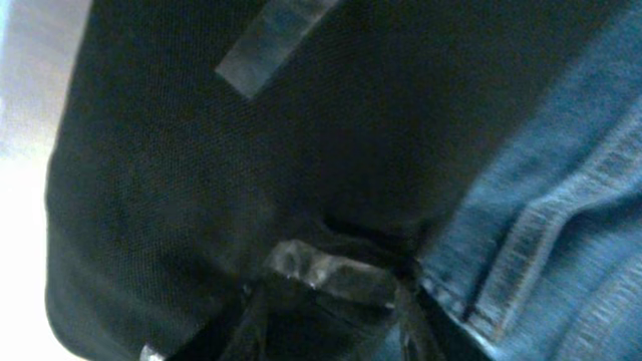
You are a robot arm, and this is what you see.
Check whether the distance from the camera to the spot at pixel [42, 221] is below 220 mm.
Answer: No.
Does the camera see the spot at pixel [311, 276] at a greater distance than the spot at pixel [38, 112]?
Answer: No.
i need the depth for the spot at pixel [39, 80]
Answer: Approx. 247 mm.
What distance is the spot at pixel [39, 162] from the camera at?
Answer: Approx. 261 mm.
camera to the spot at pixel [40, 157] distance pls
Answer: Approx. 260 mm.
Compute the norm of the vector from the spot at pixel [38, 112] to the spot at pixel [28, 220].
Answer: Approx. 93 mm.
